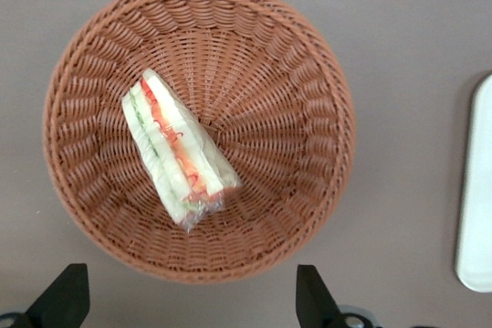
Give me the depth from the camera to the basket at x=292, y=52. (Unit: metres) 0.327 metres
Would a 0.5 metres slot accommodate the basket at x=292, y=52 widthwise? Yes
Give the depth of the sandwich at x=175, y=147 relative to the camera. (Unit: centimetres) 28.9 centimetres
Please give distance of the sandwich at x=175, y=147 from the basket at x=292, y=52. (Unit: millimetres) 141 millimetres
